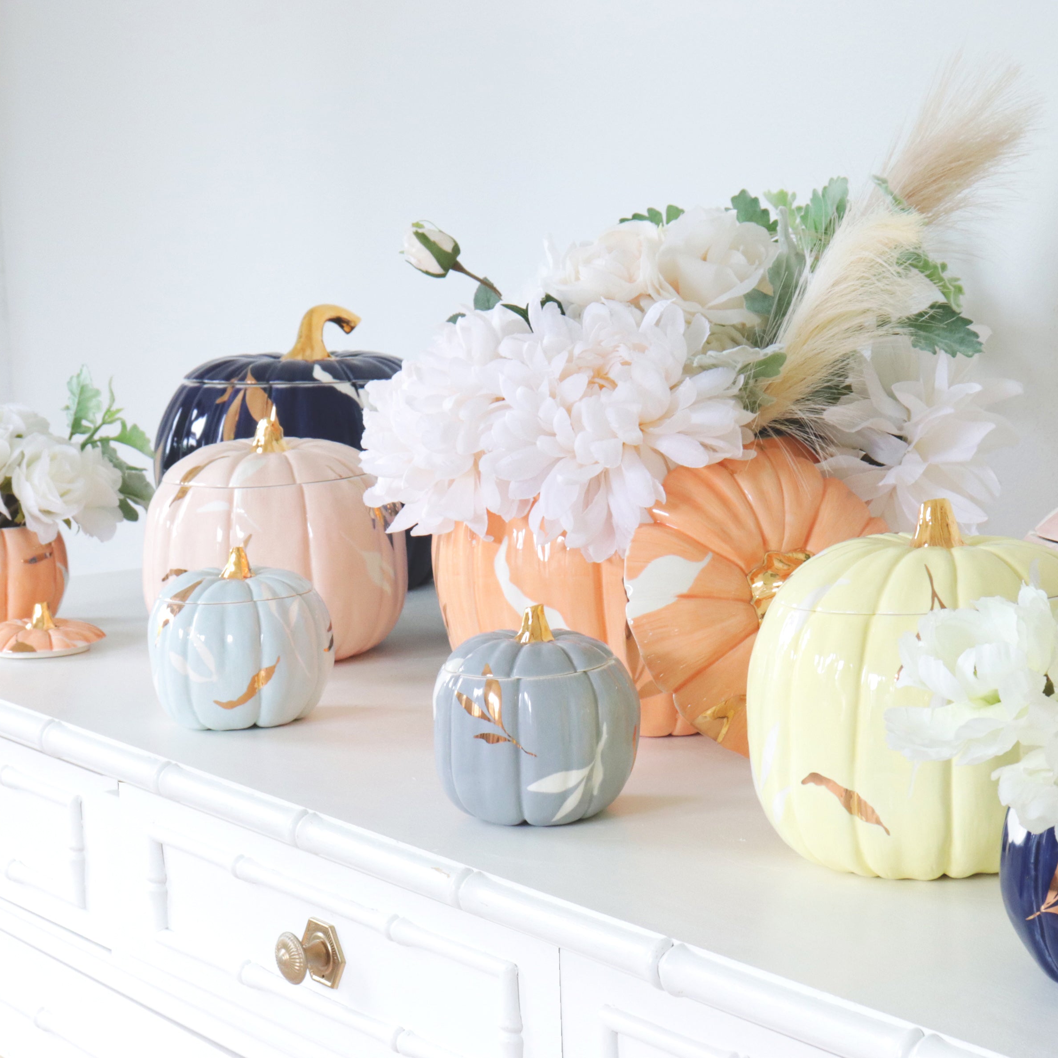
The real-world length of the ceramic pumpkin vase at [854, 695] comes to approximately 0.6 feet.
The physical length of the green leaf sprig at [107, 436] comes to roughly 0.4 feet.
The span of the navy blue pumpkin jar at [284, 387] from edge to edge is 0.6 feet.
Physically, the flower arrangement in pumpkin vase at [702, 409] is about 1.4 feet in length.
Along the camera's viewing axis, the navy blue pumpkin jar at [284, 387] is 5.2 feet out.
